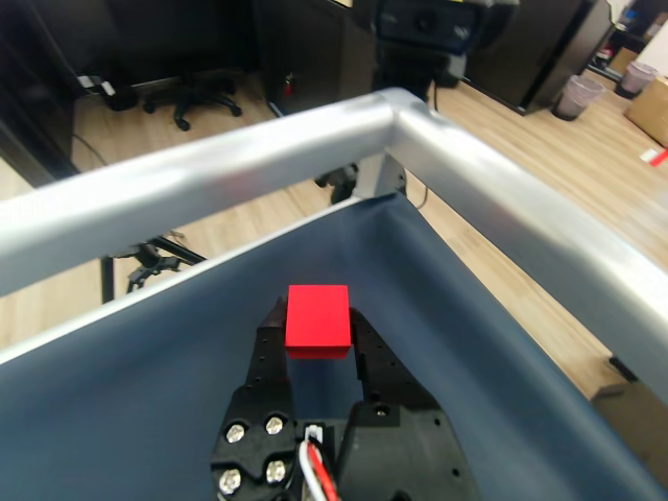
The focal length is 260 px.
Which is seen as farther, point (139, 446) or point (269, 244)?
point (269, 244)

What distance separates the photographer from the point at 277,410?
3.26 inches

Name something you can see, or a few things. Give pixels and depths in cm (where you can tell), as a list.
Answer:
- silver rail (344, 135): 15.4 cm
- red cube (318, 316)

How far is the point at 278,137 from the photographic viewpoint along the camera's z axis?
14.0 centimetres

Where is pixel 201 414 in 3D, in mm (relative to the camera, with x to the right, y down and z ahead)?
(-77, 102, 159)

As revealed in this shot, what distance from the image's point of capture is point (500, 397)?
0.551ft

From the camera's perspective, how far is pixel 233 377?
171 millimetres

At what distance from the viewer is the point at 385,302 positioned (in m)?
0.207

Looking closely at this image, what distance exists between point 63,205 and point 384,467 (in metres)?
0.156

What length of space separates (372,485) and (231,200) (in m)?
0.136

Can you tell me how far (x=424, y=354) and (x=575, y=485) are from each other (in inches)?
4.03

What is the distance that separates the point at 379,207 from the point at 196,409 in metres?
0.209

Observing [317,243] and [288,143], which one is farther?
[317,243]

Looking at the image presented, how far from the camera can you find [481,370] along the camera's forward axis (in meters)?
0.177

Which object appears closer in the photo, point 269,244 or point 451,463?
point 451,463

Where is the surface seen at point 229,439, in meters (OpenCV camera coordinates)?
(-0.029, 0.056, 0.076)

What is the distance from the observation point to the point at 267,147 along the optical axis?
0.448ft

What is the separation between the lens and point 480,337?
0.186 m
